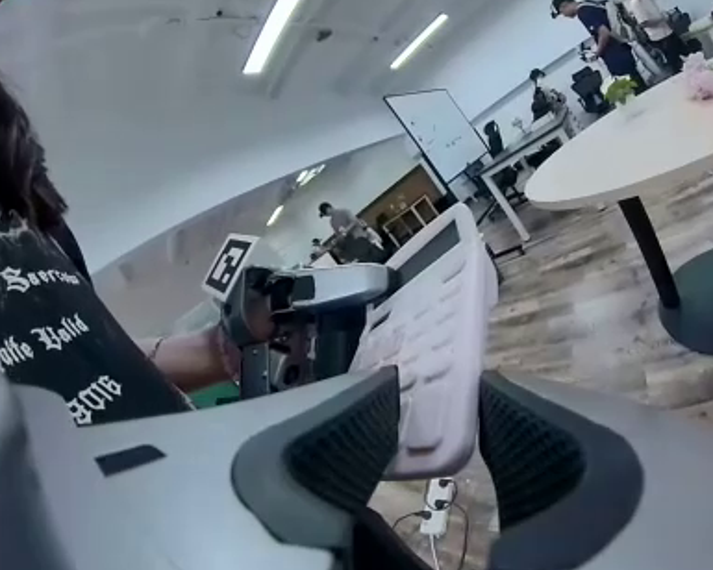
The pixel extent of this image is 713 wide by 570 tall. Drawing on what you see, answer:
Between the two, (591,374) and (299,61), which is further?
(299,61)

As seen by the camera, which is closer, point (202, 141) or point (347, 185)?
point (202, 141)

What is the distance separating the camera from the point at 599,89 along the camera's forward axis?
103.63 inches

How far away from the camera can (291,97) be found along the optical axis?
418.4 cm

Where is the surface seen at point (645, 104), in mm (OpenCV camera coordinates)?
(947, -589, 488)

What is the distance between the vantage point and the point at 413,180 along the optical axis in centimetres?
564.7

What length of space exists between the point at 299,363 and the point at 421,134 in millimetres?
2434

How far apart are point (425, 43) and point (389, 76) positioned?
104.8 centimetres

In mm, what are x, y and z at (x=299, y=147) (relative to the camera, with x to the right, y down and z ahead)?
(-993, -2119, 4188)

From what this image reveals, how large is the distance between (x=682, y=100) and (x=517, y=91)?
5.139m

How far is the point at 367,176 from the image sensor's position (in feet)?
20.357

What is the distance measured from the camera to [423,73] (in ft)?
15.610

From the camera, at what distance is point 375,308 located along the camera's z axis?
0.224m

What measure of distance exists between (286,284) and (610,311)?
140.4 cm

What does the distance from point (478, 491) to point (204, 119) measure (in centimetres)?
464.1

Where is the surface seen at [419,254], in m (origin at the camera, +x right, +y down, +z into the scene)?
(0.044, -0.021, 0.194)

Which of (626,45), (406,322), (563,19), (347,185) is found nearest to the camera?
(406,322)

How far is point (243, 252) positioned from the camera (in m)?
0.264

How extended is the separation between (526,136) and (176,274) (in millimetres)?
7526

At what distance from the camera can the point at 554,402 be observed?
0.073 metres

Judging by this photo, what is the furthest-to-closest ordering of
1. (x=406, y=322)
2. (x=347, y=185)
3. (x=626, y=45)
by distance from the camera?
1. (x=347, y=185)
2. (x=626, y=45)
3. (x=406, y=322)

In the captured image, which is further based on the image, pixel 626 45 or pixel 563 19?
pixel 563 19

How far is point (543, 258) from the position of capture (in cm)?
177.3
